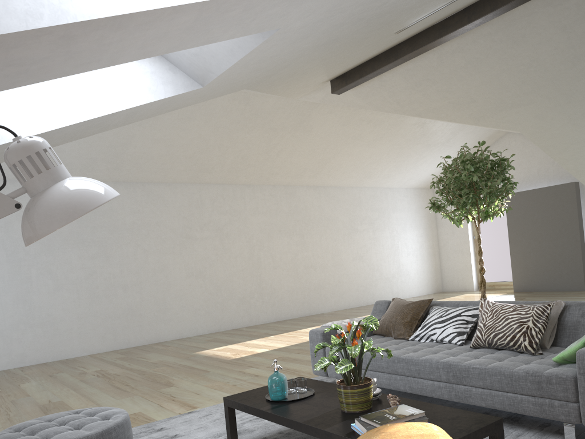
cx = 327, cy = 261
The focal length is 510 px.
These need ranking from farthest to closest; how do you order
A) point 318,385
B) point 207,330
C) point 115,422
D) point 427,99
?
point 207,330, point 427,99, point 318,385, point 115,422

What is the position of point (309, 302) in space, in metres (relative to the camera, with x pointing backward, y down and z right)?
(-10.79, 0.86, -0.39)

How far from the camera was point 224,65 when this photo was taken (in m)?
3.43

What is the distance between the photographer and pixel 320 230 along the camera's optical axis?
36.4 ft

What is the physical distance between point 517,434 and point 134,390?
12.5ft

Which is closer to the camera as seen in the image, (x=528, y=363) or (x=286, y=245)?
(x=528, y=363)

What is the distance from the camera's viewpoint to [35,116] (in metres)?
3.05

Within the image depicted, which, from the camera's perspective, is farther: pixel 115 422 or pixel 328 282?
pixel 328 282

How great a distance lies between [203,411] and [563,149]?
6650 mm

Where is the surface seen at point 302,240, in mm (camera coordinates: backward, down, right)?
(-10774, -451, -533)

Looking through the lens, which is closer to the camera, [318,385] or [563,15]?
[318,385]

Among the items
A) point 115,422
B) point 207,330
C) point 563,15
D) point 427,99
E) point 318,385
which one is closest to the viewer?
point 115,422

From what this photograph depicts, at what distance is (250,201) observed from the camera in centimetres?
1003

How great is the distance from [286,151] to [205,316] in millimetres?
3373

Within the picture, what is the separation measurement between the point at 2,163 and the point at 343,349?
22.1 ft

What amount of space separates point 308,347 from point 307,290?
13.3ft

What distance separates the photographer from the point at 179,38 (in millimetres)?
2329

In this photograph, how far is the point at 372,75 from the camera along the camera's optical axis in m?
6.65

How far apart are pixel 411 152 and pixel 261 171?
342 cm

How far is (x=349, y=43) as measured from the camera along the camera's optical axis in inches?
179

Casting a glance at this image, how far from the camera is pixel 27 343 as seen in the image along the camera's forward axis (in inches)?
296

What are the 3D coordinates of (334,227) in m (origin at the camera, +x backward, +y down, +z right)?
(-11.34, -0.76, 0.15)

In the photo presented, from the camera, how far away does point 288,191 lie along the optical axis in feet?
34.8
